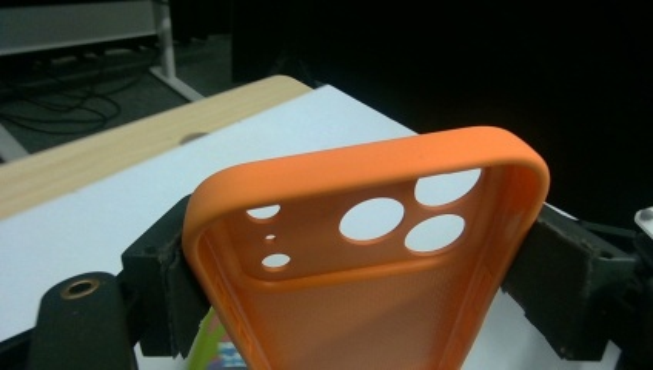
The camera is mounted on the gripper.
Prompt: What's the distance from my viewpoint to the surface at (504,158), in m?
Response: It's roughly 0.063 metres from the lens.

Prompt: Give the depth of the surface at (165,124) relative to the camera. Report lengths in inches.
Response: Roughly 17.2 inches from the viewpoint.

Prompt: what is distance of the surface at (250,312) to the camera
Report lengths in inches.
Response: I'd say 3.7 inches.

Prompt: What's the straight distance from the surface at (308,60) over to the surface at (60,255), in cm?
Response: About 143.7 centimetres, straight-line.

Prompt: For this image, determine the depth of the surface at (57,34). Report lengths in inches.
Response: I'd estimate 50.9 inches.

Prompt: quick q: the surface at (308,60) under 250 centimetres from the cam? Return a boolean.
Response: true

